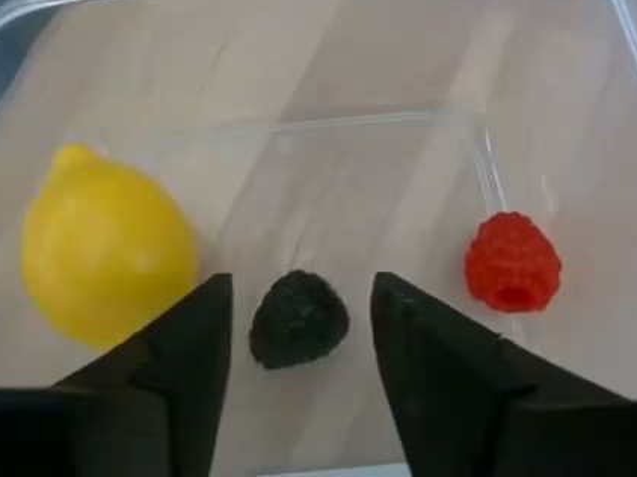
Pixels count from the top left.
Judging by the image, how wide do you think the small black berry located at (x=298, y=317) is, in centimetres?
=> 2.8
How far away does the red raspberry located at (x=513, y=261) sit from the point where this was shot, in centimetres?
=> 12.4
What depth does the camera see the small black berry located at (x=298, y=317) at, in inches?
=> 4.9
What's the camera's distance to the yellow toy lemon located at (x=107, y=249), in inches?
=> 4.4
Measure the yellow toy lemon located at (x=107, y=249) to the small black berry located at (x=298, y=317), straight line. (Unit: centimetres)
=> 5.0
